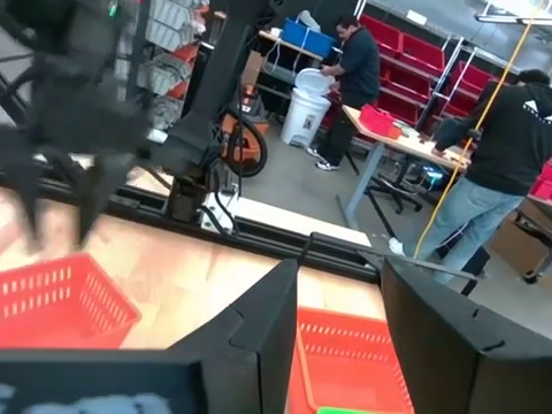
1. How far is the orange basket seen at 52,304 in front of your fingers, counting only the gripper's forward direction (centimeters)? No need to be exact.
23 centimeters more.
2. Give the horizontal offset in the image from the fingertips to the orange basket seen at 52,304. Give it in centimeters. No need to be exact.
Probably 27 centimeters to the left.
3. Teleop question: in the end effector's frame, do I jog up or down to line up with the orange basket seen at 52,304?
Shift down.
